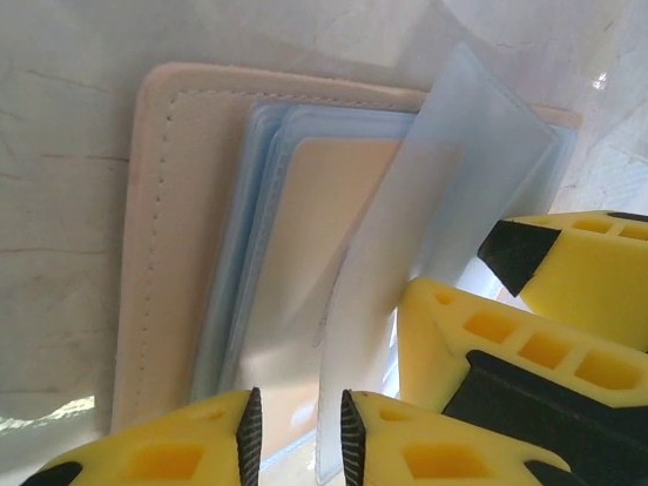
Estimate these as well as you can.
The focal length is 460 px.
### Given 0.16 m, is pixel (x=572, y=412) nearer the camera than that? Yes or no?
yes

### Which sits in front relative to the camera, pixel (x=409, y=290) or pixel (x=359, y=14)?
Pixel (x=359, y=14) is in front.

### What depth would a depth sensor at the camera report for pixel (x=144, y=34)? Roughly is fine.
Approximately 0.06 m.

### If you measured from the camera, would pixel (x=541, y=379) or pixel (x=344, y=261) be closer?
Pixel (x=541, y=379) is closer.

